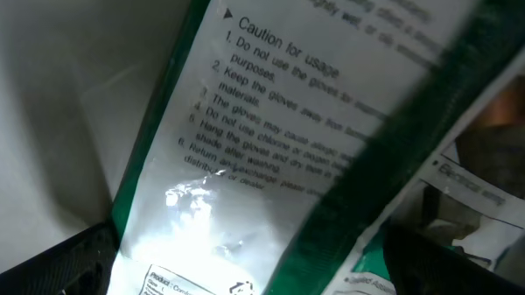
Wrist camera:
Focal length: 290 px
### how far from the green packet are the gripper tips right now
Answer in m. Return JSON.
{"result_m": 0.029}

